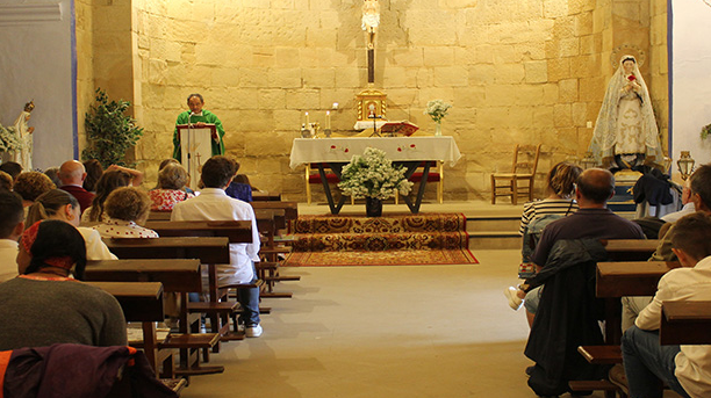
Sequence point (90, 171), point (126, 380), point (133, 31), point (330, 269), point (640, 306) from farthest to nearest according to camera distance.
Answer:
point (133, 31), point (330, 269), point (90, 171), point (640, 306), point (126, 380)

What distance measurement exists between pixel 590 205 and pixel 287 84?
363 inches

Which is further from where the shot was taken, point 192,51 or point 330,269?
point 192,51

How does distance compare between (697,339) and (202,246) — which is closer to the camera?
(697,339)

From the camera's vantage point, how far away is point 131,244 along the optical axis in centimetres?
418

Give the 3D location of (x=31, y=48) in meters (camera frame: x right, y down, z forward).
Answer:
(-3.76, -1.75, 9.94)

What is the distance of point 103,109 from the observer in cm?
1020

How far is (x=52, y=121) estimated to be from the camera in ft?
32.7

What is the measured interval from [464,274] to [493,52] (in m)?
5.80

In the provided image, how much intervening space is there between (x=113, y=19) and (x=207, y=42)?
6.62 ft

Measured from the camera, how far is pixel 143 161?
37.1 ft

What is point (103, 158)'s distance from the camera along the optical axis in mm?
10168

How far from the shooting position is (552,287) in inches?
158

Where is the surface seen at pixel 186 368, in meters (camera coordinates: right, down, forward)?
(-0.87, 0.87, 4.48)

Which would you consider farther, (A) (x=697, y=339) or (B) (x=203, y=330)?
(B) (x=203, y=330)

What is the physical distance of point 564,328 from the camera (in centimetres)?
398

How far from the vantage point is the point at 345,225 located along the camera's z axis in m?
9.86

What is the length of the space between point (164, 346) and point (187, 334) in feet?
1.11

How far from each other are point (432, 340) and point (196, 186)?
235 inches

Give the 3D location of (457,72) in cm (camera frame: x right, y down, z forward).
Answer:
(153, -191, 1297)

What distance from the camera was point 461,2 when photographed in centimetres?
1288

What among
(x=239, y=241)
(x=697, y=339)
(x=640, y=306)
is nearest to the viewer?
(x=697, y=339)

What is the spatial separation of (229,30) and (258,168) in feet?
6.83
